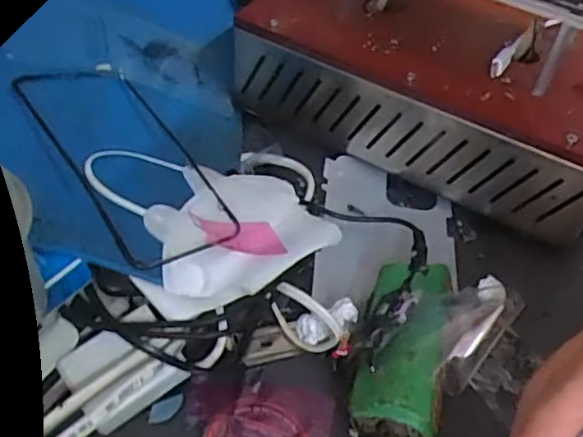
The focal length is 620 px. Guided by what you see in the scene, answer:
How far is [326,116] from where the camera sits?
433 millimetres

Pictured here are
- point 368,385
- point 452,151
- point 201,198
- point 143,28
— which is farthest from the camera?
point 143,28

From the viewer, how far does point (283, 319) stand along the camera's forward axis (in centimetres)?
34.7

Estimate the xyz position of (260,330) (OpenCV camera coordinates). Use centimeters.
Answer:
(-1.7, 6.3, 34.5)

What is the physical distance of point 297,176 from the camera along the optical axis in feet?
1.411

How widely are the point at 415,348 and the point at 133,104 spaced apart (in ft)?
0.747

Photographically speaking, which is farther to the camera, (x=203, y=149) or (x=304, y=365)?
(x=203, y=149)

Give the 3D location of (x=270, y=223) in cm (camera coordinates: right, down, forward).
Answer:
(-1.2, 0.3, 35.4)

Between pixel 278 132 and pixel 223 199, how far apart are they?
0.122m

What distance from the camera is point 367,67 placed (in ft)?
1.298

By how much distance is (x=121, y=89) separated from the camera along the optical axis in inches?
15.41

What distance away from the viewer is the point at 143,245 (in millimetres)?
316

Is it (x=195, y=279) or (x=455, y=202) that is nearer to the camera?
(x=195, y=279)

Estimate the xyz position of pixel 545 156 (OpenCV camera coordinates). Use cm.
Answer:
(14.8, -3.6, 35.7)

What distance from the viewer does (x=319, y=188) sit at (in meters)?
0.420

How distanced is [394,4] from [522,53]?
0.094m

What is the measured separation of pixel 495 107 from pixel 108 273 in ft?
0.804

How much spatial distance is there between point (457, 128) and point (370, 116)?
59 mm

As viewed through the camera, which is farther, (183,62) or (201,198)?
(183,62)

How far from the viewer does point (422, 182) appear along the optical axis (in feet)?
1.385

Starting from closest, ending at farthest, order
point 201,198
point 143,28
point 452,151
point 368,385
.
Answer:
point 368,385 → point 201,198 → point 452,151 → point 143,28

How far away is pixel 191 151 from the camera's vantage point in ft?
1.259

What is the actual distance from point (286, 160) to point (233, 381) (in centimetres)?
16.9
